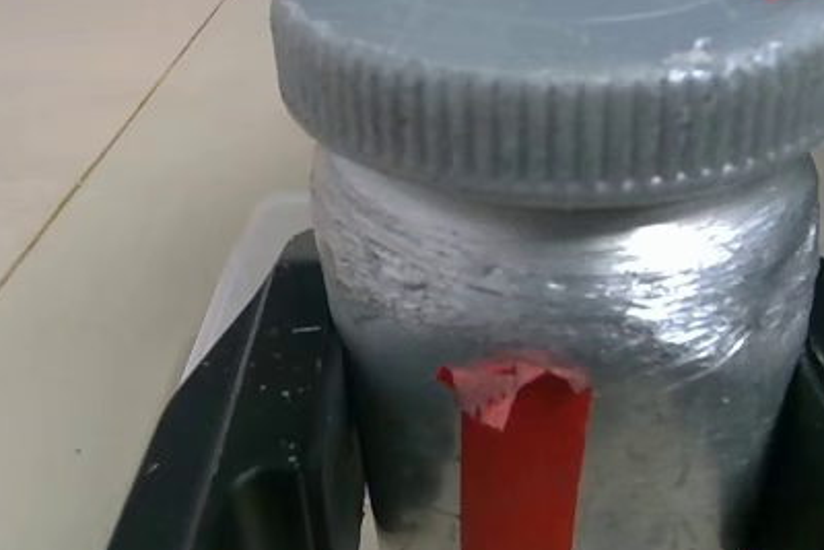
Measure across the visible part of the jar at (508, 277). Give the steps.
Actual size ≈ 3.9 cm
Edge pixels: (325, 273), (811, 286)
Size in the image = √((811 - 325)² + (286 - 273)²) = 486 px
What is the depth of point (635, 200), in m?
0.05
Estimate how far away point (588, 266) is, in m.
0.06
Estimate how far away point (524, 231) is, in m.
0.06
